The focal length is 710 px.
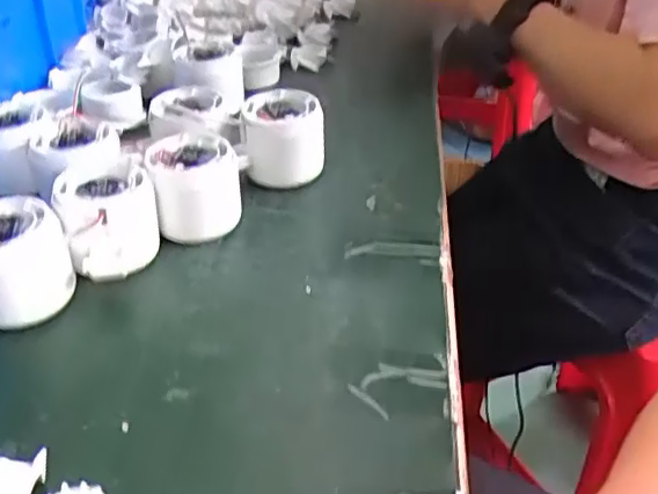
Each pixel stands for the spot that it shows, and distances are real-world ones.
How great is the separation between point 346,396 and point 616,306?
518mm

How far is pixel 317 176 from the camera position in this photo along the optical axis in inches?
19.91

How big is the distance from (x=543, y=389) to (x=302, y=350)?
1.06m

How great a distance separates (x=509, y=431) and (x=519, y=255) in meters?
0.60

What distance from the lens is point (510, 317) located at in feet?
2.58

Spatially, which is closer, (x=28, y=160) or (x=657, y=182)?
(x=28, y=160)

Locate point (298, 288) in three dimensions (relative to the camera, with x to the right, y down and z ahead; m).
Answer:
(-0.018, 0.024, 0.413)

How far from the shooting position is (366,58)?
76.0 centimetres

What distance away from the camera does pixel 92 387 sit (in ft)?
1.12

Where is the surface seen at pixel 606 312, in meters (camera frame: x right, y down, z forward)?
(0.296, 0.070, 0.773)

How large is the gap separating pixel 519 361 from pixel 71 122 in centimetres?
60.3

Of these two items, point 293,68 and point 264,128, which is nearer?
point 264,128

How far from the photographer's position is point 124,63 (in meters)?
0.60

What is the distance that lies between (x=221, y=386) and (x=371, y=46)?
1.752 feet

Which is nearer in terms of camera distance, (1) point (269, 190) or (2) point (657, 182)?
(1) point (269, 190)

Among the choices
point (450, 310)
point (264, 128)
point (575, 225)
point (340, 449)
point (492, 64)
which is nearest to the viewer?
point (340, 449)

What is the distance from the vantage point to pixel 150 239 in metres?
0.42

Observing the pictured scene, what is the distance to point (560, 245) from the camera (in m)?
0.73

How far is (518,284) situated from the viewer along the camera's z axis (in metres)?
0.77

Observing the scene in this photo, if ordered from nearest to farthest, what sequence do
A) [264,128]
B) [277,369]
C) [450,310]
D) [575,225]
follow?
[277,369], [450,310], [264,128], [575,225]

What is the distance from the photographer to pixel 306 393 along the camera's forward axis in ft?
1.13

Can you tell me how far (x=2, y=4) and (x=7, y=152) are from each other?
0.15 m

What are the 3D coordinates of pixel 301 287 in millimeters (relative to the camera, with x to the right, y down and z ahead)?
(-16, 23, 410)
